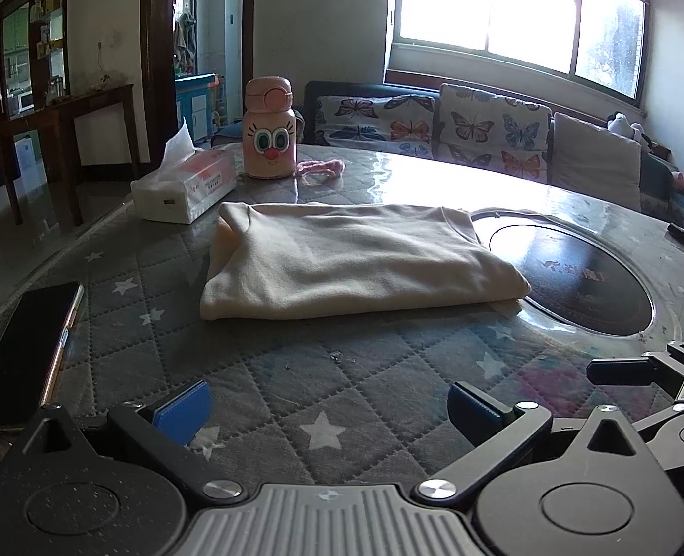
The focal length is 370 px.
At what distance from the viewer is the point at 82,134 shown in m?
2.315

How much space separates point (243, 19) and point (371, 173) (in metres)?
1.939

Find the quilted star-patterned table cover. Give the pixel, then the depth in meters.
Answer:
(338, 392), 0.218 meters

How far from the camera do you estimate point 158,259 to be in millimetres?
329

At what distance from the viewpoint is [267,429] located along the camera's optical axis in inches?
7.50

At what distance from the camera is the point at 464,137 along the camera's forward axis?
5.516 ft

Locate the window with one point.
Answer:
(516,11)

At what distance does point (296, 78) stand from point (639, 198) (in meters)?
2.069

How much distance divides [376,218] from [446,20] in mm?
2633

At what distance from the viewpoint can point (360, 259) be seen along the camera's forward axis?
0.303 meters

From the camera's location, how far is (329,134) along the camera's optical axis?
173.4cm

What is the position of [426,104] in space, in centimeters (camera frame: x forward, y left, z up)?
(168.6, -43.3, 88.1)

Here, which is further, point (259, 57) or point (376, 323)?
point (259, 57)

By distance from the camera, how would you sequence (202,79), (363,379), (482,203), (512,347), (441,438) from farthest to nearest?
(202,79), (482,203), (512,347), (363,379), (441,438)

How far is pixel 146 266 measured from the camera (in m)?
0.317

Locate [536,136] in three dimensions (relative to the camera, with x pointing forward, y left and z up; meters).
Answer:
(1.591, -0.994, 0.729)

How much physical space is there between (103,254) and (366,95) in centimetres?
178.3

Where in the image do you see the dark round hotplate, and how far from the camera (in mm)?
(575, 283), 346 mm

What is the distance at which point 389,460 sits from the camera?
18.0 cm

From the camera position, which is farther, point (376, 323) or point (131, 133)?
point (131, 133)
